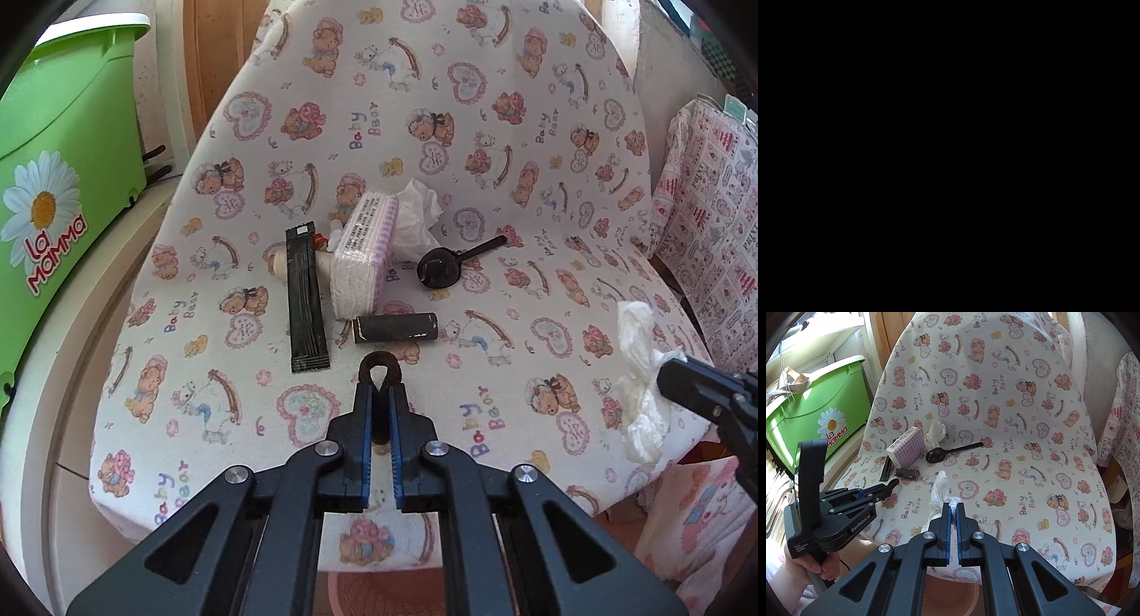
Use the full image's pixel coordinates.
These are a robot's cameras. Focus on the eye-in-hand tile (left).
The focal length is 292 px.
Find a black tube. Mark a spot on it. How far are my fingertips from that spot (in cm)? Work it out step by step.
Where the fingertips would meet: pixel (376, 392), depth ≈ 13.1 cm
Black tube: pixel (395, 326), depth ≈ 16.6 cm
Ahead = object depth - fingertip depth = 16.6 - 13.1 = 3.5 cm
Right of the fingertips ≈ 1.1 cm
Down from the fingertips ≈ -2.9 cm
Distance = sqrt(ahead^2 + right^2 + down^2) = sqrt(3.5^2 + 1.1^2 + (-2.9)^2) = 4.7 cm
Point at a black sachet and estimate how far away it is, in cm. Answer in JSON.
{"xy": [305, 298], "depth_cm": 16.8}
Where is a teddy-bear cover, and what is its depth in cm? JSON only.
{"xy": [521, 142], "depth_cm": 19.9}
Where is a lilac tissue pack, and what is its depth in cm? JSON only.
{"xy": [364, 258], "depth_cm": 14.2}
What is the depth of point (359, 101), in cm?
17.2
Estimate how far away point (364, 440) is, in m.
0.084
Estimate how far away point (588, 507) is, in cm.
10.0
